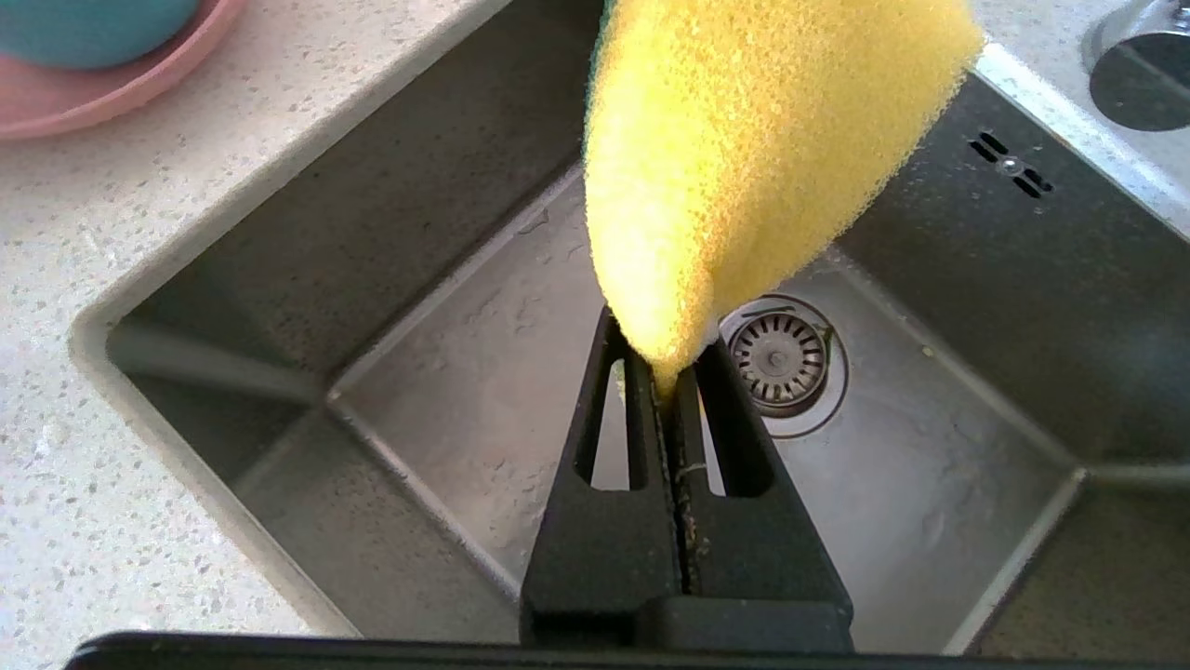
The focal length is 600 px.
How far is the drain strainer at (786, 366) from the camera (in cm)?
50.0
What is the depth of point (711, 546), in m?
0.076
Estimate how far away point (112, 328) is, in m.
0.266
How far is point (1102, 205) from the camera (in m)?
0.326
